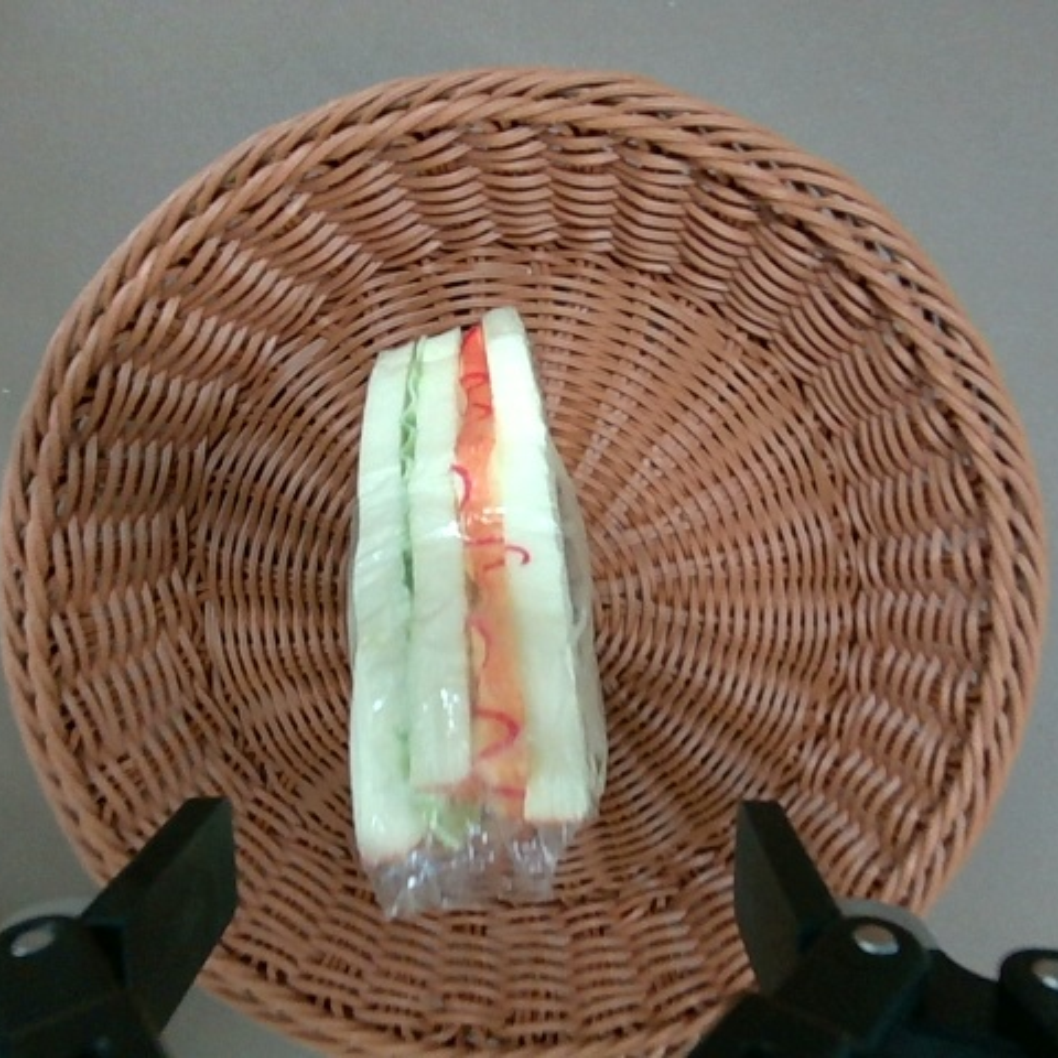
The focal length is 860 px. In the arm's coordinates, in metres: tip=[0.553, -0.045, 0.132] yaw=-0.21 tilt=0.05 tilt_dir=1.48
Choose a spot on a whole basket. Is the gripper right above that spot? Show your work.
Whole basket: pixel (785, 428)
Spot straight below the gripper: (494, 796)
Offset right in the picture ≈ 0.087 m
Offset up in the picture ≈ 0.073 m
Picture right, in the arm's axes = (cos(yaw), sin(yaw)) = (cos(-0.21), sin(-0.21)) = (0.978, -0.208)
Picture up, in the arm's axes = (-sin(yaw), cos(yaw)) = (0.208, 0.978)
Move = offset right × picture right + offset up × picture up = 0.087 × (0.978, -0.208) + 0.073 × (0.208, 0.978) = (0.100, 0.053) m
New position = tip + move = (0.553, -0.045) + (0.100, 0.053) = (0.653, 0.008) m
Length of the move = √(0.100² + 0.053²) = 0.113 m
Lined up (within 0.02 m)? 0.113 ≥ 0.02, so no
